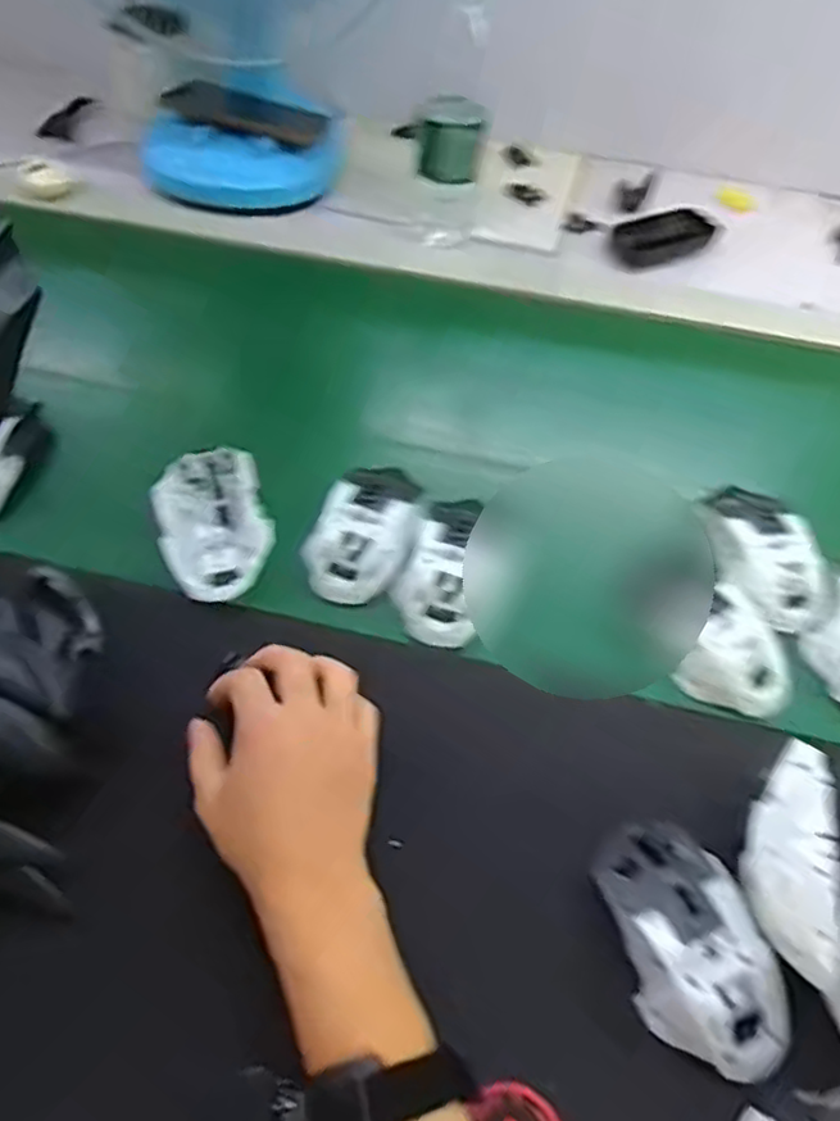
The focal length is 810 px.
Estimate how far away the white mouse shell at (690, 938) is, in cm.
40.0
